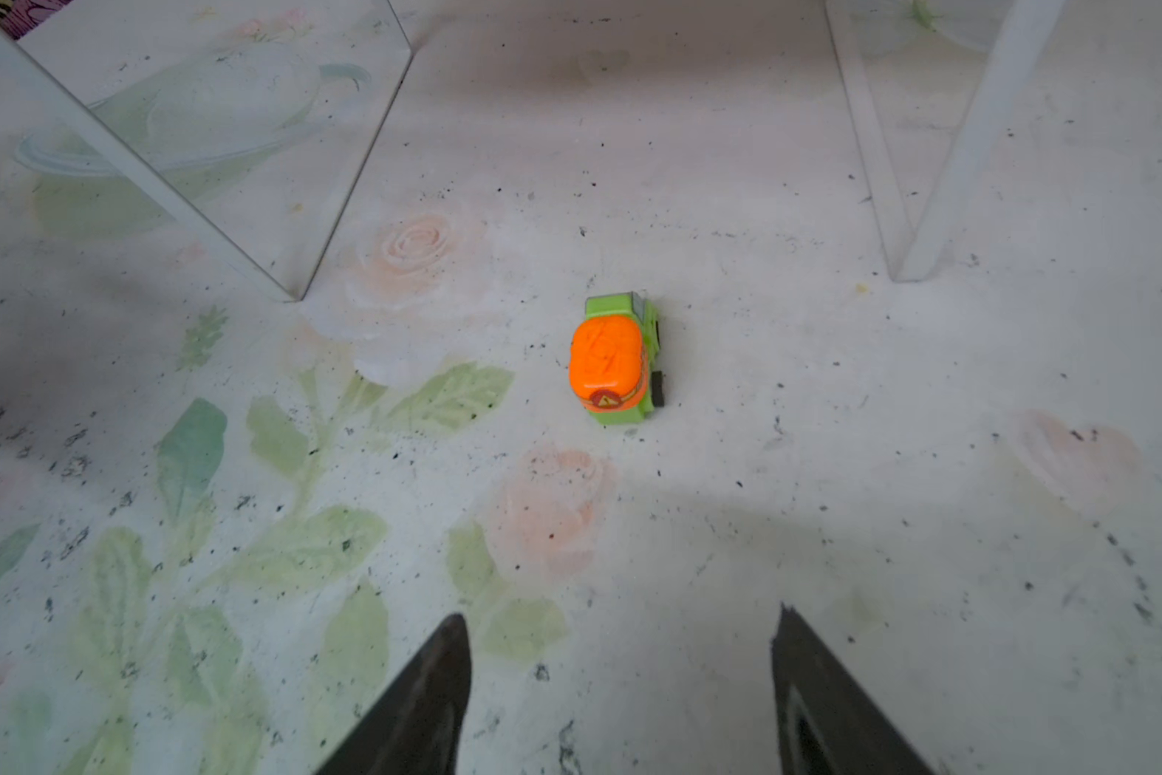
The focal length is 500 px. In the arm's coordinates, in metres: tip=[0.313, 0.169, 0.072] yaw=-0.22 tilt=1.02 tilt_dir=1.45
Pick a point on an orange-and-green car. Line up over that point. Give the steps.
Orange-and-green car: at (617, 382)
Spot straight below the gripper: (653, 655)
Error right in the picture ≈ -0.006 m
Error up in the picture ≈ 0.070 m
Picture right, in the arm's axes = (cos(yaw), sin(yaw)) = (cos(-0.22), sin(-0.22)) = (0.976, -0.218)
Picture up, in the arm's axes = (-sin(yaw), cos(yaw)) = (0.218, 0.976)
Move = error right × picture right + error up × picture up = -0.006 × (0.976, -0.218) + 0.070 × (0.218, 0.976) = (0.009, 0.070) m
New position = tip + move = (0.313, 0.169) + (0.009, 0.070) = (0.322, 0.239) m
Distance to move = √(0.009² + 0.070²) = 0.071 m
Already lined up (within 0.02 m)? 0.071 ≥ 0.02, so no
